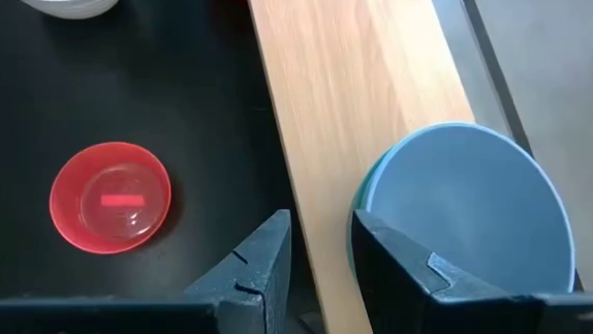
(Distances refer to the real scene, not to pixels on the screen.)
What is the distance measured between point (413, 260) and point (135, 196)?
397 mm

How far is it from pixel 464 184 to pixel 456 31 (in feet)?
5.133

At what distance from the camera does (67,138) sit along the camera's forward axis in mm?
409

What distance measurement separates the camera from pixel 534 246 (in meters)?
0.231

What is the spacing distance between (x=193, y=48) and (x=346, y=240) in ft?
1.139

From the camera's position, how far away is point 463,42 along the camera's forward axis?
1.542 meters

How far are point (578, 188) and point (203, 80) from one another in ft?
5.573

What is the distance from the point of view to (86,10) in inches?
16.89

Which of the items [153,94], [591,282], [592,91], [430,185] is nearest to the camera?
[430,185]

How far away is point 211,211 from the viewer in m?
0.418

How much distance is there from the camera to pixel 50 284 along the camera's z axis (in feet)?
1.198

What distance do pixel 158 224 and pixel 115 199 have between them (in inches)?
2.77

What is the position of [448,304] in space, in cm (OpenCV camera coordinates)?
(2.4, 2.2, 5.2)

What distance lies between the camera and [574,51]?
166.3 centimetres

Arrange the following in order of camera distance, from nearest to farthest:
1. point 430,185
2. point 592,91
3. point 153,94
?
point 430,185, point 153,94, point 592,91

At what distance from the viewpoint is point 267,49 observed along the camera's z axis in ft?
1.066

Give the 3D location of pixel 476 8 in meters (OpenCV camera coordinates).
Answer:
(0.869, -0.761, 1.616)

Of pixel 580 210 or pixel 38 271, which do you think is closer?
pixel 38 271

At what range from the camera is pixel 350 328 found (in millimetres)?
272

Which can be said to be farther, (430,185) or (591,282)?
(591,282)

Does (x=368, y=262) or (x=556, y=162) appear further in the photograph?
(x=556, y=162)

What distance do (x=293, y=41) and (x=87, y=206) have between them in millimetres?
300

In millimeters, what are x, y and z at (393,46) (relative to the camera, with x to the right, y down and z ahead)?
(101, -126, 353)
